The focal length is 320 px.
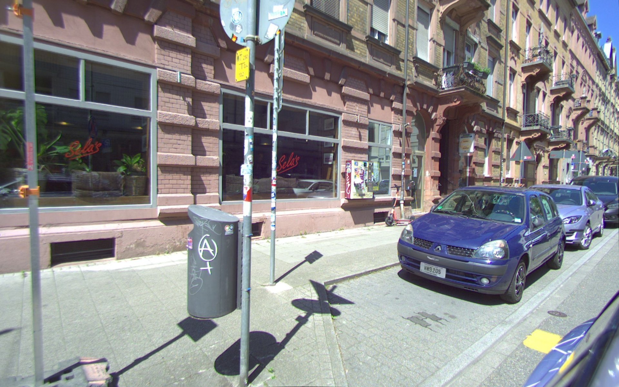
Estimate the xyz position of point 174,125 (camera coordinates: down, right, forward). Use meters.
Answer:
(-1.11, -2.34, 5.70)

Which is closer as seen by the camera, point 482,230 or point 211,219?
point 482,230

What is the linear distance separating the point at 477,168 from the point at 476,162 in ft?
1.63

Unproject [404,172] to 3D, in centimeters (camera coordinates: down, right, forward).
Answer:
(-55, 326, 1052)

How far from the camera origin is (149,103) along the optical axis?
17.8 feet

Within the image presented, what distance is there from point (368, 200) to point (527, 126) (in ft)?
47.5

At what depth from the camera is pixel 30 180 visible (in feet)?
16.7

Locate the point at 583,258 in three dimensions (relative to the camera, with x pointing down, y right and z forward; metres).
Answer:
(1.34, 5.64, 6.49)

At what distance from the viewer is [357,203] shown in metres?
9.14

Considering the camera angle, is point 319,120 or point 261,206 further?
point 319,120

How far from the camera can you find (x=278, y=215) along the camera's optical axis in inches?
287

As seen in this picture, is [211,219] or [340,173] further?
[340,173]

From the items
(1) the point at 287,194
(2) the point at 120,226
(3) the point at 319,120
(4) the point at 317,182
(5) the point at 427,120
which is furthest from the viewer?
(5) the point at 427,120

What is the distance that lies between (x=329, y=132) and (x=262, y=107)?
4881 millimetres

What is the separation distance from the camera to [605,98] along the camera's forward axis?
37.9 m

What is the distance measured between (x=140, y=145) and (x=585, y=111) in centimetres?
3656

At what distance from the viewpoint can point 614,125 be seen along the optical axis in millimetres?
44993

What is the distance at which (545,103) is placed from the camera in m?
22.2

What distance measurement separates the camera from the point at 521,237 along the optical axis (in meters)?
4.11

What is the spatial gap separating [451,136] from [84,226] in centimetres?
1276

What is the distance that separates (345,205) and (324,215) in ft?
3.02

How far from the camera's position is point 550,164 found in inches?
892

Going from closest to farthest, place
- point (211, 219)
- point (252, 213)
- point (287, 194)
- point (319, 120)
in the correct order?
point (211, 219) → point (252, 213) → point (287, 194) → point (319, 120)
